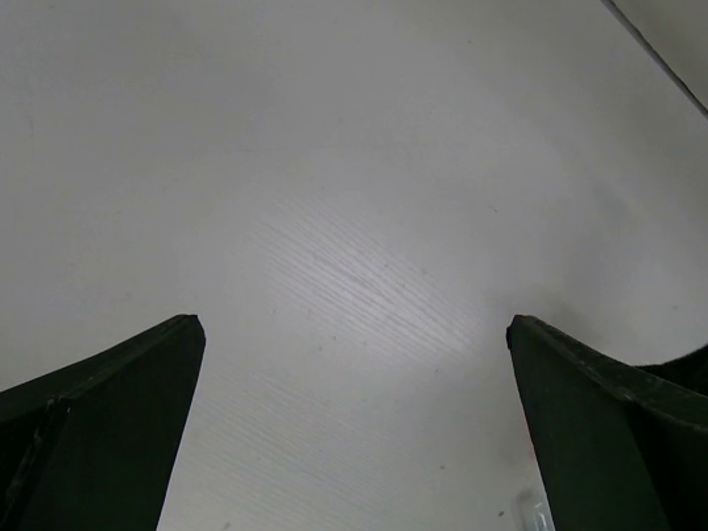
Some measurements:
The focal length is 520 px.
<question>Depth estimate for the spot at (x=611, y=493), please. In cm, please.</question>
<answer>8.7</answer>
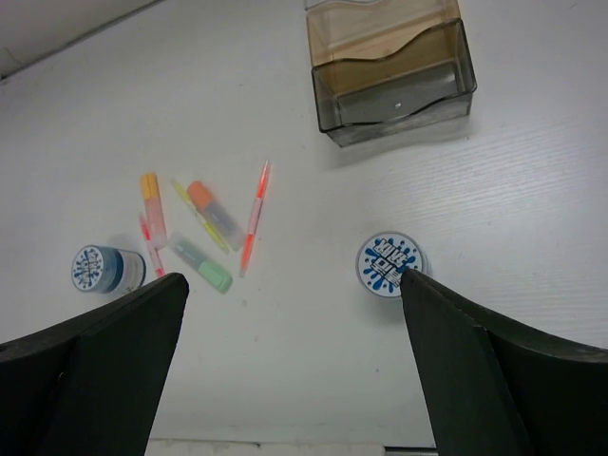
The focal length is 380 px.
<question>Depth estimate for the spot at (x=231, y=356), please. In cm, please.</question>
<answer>46.5</answer>
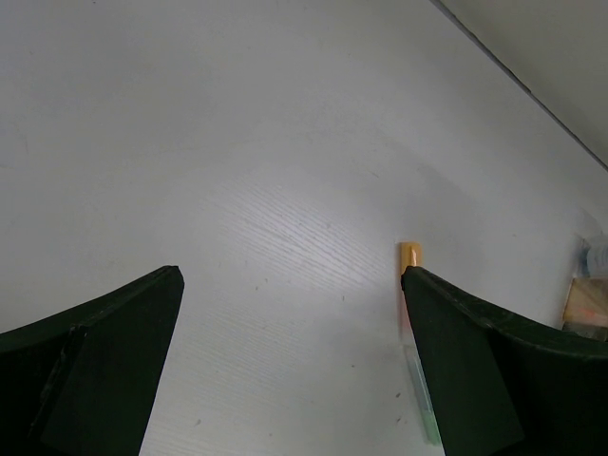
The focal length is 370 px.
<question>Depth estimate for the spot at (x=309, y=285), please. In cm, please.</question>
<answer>38.3</answer>
